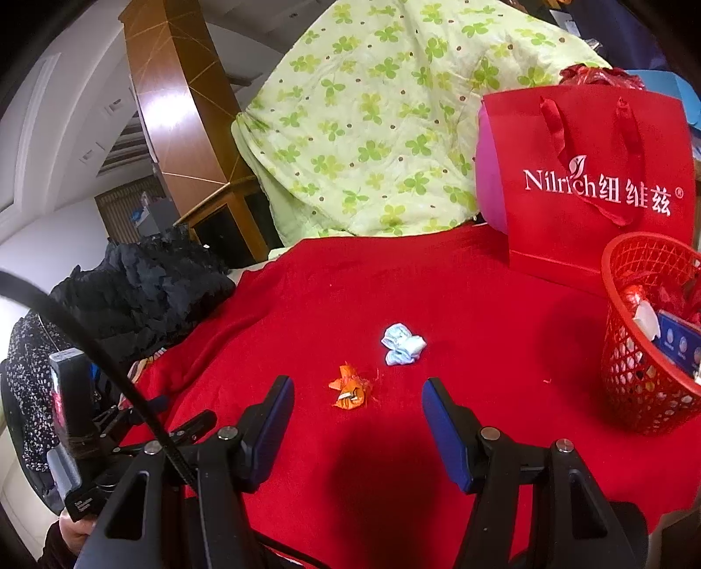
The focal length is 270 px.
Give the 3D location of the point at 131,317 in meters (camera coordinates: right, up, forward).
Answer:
(-0.700, -0.026, 0.629)

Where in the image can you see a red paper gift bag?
[592,184]

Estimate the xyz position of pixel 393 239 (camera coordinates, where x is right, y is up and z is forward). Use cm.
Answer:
(12.3, 22.3, 83.8)

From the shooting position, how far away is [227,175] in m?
0.969

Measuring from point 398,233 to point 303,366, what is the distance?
24.87 inches

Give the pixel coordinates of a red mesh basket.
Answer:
(649, 350)

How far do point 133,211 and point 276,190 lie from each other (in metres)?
3.937

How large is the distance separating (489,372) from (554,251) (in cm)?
24.4

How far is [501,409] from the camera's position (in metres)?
0.253

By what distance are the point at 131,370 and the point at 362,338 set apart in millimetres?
624

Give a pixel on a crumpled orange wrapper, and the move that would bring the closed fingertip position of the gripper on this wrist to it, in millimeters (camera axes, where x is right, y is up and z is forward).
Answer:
[349,388], offset (-8, -71, 223)

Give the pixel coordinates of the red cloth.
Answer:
[460, 307]

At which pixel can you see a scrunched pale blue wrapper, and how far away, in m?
[402,344], 0.368 m

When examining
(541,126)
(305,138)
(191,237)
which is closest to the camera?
(541,126)

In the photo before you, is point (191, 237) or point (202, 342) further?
point (191, 237)

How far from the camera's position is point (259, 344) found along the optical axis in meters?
0.598

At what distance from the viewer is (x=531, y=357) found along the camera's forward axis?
0.290m

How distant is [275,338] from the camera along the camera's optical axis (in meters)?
0.589

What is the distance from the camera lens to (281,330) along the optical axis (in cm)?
61.3

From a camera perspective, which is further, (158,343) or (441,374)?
(158,343)

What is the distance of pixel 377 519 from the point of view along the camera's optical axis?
20.5 cm

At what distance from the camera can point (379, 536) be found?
0.617 ft
